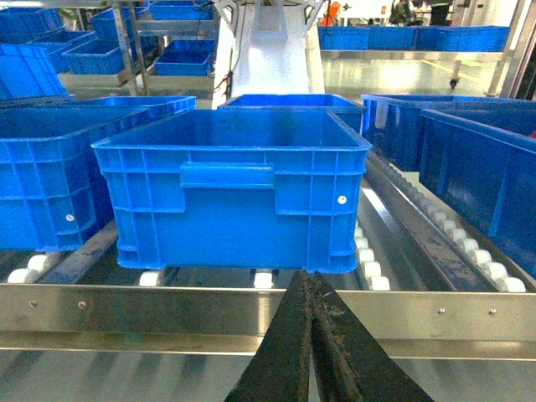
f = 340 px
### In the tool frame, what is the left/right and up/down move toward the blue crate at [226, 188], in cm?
left by 6.5 / down by 10.4

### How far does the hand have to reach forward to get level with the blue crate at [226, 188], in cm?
26.8

